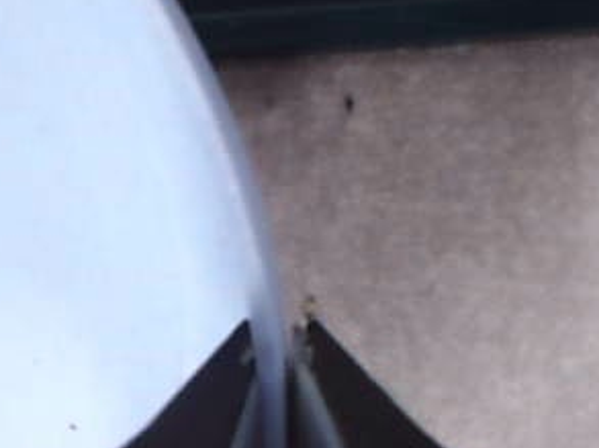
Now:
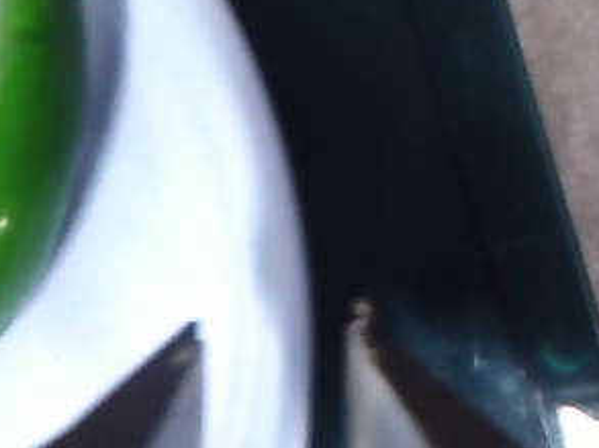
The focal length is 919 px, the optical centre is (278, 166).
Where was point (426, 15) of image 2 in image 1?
out of view
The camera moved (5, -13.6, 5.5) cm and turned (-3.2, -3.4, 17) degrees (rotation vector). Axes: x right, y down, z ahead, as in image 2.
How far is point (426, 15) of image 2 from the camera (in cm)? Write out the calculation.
Match in image 1: out of view, so can't triangulate
Estimated depth ~ 13.1 cm
